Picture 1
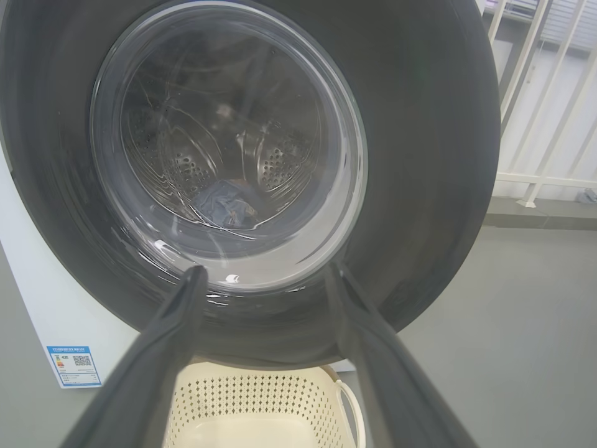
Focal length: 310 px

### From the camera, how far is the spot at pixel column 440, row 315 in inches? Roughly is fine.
33 in

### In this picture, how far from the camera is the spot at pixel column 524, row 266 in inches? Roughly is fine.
44 in

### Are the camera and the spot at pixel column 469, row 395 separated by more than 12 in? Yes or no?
yes

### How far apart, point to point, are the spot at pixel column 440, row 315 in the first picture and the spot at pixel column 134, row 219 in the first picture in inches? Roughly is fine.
31 in

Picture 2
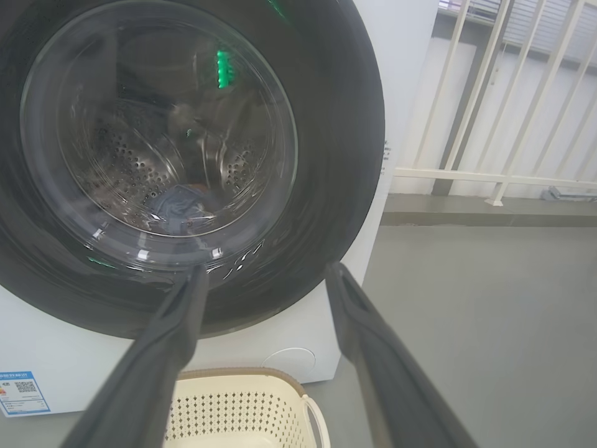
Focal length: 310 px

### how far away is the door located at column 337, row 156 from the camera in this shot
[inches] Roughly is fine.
14 in

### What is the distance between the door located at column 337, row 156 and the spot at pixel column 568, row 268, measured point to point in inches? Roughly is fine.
51 in

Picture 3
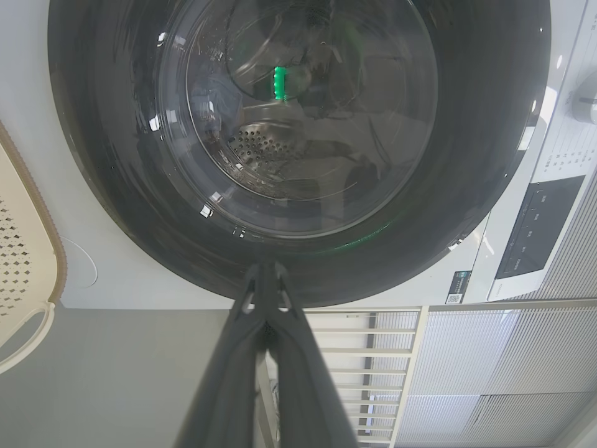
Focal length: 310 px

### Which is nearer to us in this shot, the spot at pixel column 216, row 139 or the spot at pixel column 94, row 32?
the spot at pixel column 94, row 32

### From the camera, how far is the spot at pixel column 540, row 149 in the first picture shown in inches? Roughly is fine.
55 in

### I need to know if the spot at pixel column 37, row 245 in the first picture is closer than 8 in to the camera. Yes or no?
no

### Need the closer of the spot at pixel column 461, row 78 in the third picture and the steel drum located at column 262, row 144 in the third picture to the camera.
the spot at pixel column 461, row 78 in the third picture

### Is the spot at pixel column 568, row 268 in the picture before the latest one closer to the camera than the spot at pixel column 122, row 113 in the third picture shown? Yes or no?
no

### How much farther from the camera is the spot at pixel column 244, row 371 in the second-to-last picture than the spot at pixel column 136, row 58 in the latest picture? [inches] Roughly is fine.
8 in

